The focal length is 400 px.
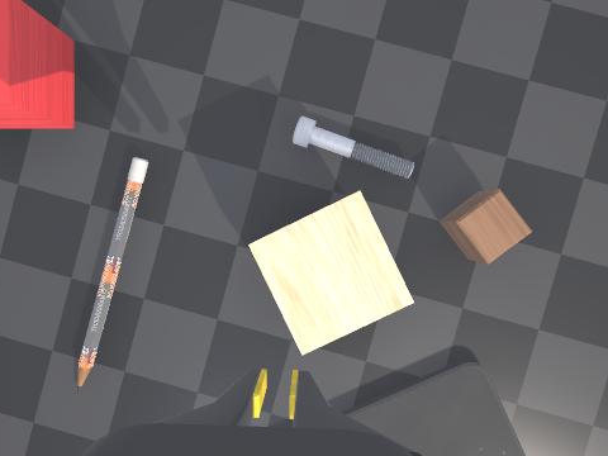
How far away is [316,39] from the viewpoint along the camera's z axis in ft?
0.747

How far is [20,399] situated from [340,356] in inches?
7.52

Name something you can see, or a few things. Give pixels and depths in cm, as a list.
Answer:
- block [485,226]: 20.2 cm
- bolt [348,147]: 21.6 cm
- cube [331,272]: 17.6 cm
- pencil [112,267]: 22.3 cm

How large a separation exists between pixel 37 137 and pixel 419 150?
0.222m

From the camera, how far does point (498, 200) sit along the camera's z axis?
0.662 feet

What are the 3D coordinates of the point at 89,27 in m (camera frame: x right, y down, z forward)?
(-0.124, -0.116, 0.228)

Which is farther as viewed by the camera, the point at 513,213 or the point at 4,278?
the point at 4,278

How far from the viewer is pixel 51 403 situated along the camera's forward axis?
0.764 feet

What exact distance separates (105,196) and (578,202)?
10.66 inches

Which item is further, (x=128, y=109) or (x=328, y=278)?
(x=128, y=109)

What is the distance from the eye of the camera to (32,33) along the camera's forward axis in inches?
7.61

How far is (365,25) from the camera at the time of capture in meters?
0.227

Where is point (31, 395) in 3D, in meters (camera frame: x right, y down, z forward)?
(-0.162, 0.100, 0.233)

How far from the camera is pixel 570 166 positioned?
0.750 feet

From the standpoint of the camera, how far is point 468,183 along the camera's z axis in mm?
229

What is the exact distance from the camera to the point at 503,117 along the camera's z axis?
22.8 cm

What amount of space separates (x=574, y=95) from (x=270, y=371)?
0.766 ft
